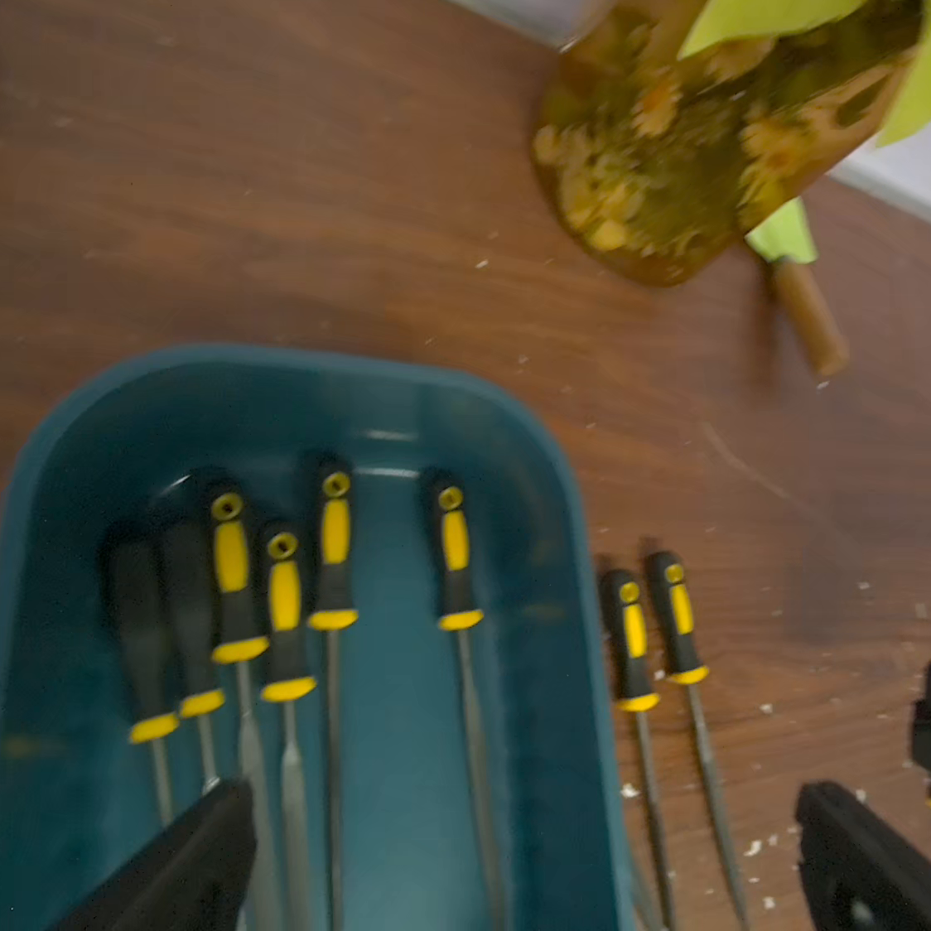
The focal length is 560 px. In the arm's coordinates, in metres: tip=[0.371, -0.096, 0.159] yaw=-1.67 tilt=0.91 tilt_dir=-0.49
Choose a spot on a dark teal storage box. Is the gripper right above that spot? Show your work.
Dark teal storage box: at (238, 407)
Spot straight below the gripper: (356, 738)
Offset right in the picture ≈ -0.057 m
Offset up in the picture ≈ 0.100 m
Picture right, in the arm's axes = (cos(yaw), sin(yaw)) = (cos(-1.67), sin(-1.67)) = (-0.099, -0.995)
Picture up, in the arm's axes = (-sin(yaw), cos(yaw)) = (0.995, -0.099)
Move = offset right × picture right + offset up × picture up = -0.057 × (-0.099, -0.995) + 0.100 × (0.995, -0.099) = (0.105, 0.047) m
Target = tip + move = (0.371, -0.096) + (0.105, 0.047) = (0.476, -0.049) m
Distance to move = √(0.105² + 0.047²) = 0.115 m
Lined up (within 0.02 m)? 0.115 ≥ 0.02, so no
